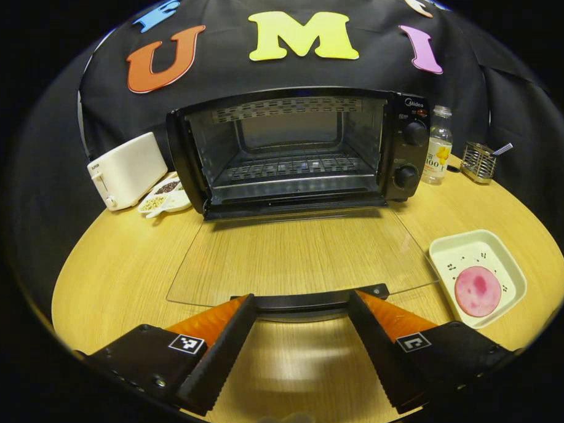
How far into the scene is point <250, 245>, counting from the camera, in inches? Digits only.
9.5
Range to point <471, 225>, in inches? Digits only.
7.7
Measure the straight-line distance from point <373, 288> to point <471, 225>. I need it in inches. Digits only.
8.7
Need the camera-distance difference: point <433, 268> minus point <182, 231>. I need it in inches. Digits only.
-4.9
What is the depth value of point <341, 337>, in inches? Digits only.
5.0
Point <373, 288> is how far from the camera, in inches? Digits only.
6.0
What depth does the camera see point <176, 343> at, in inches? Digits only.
2.4
